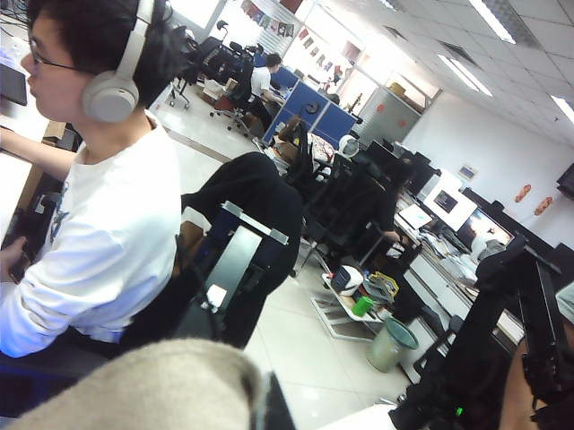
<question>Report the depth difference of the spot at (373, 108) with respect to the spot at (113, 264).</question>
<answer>625 centimeters.</answer>
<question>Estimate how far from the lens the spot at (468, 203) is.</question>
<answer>371 centimeters.</answer>
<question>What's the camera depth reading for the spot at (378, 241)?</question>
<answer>368 centimeters.</answer>
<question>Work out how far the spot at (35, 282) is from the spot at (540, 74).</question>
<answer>549 centimeters.</answer>
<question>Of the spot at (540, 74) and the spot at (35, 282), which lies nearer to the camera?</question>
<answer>The spot at (35, 282).</answer>
